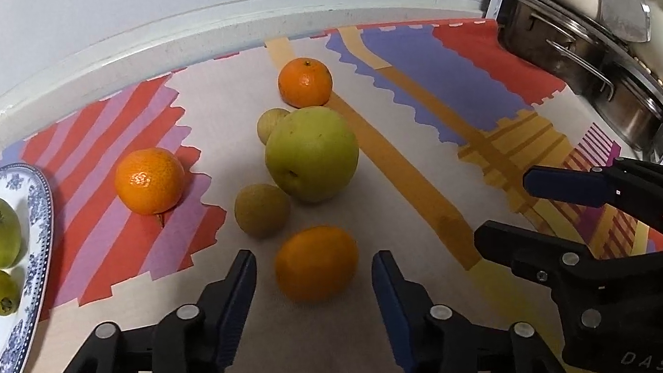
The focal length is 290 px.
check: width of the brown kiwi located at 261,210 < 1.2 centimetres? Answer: No
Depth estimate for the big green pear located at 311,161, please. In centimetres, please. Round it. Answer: 14 centimetres
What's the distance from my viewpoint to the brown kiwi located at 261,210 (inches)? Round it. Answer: 5 inches
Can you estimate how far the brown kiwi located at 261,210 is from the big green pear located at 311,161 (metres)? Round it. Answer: 0.03 metres
